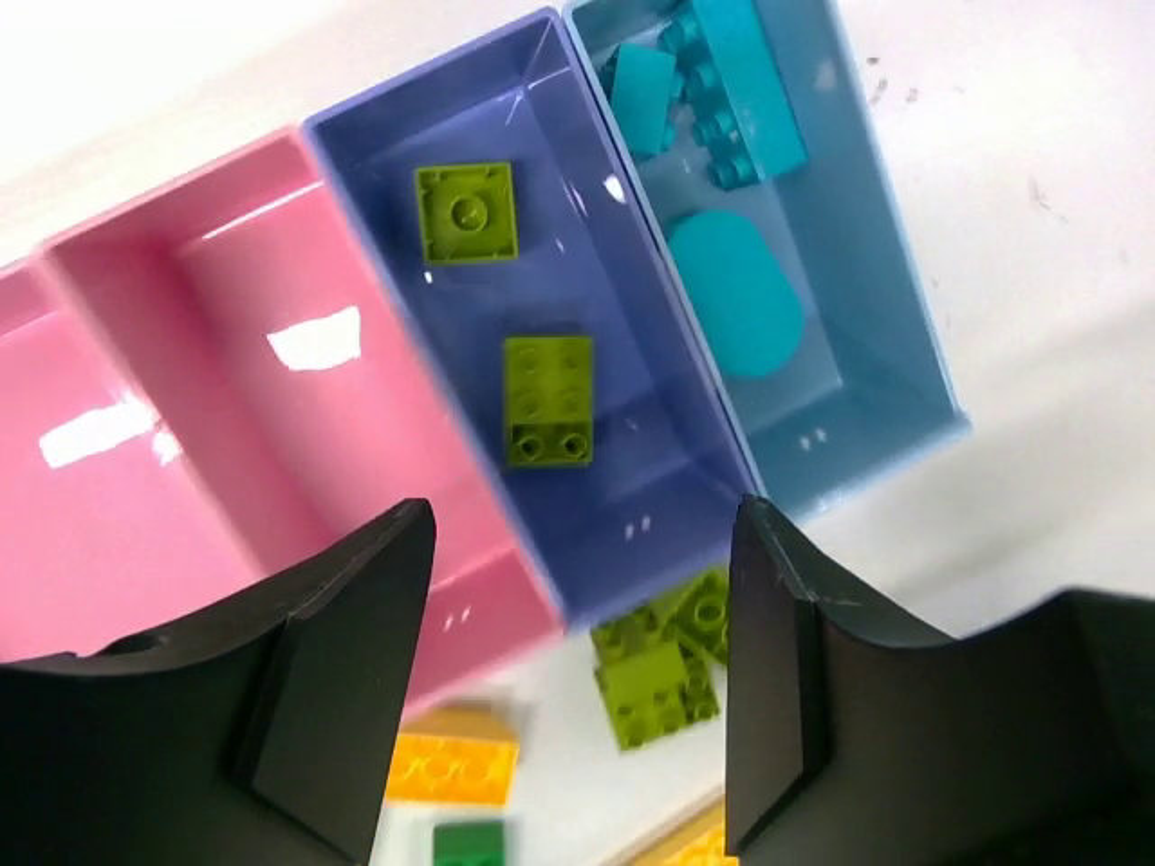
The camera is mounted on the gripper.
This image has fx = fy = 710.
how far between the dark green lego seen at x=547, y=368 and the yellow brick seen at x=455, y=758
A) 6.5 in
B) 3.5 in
A
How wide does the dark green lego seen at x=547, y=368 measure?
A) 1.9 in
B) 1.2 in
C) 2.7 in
B
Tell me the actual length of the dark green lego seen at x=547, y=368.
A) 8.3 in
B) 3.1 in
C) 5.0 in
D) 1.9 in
D
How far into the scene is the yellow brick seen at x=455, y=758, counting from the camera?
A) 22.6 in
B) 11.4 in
B
